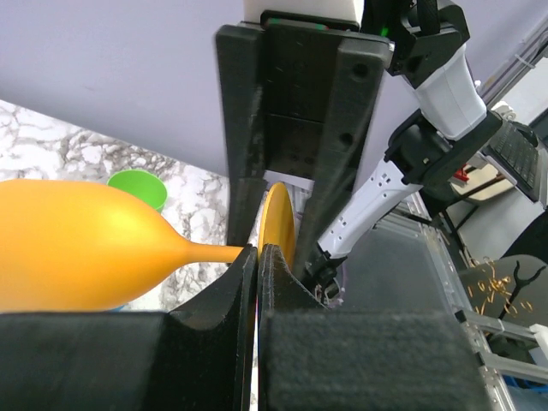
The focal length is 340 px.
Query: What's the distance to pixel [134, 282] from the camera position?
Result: Roughly 17.5 centimeters.
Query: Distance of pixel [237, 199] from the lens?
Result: Looks like 17.9 centimeters.
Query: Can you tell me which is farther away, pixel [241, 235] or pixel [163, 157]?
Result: I think pixel [163, 157].
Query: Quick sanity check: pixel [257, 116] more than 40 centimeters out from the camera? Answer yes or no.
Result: No
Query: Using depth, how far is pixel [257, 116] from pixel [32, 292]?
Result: About 13.9 centimeters.
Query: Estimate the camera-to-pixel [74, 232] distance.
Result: The depth is 16.4 centimeters.
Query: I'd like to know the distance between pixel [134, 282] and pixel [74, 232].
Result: About 3.8 centimeters.
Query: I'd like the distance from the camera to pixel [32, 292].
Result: Depth: 15.9 centimeters.
